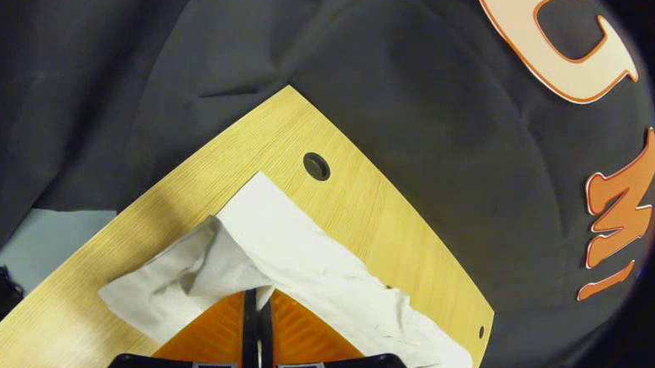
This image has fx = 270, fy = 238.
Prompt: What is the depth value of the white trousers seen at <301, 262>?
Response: 35.3 cm.

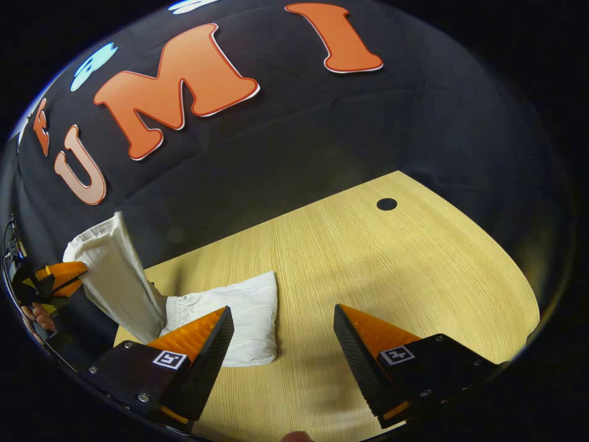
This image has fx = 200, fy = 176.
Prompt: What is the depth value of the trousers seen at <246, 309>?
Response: 30.9 cm.

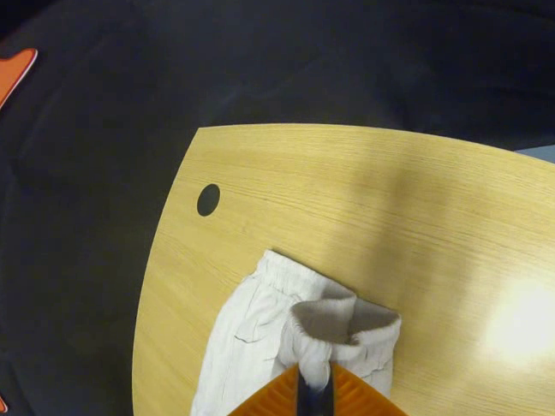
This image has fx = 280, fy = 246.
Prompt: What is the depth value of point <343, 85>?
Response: 53.3 cm.

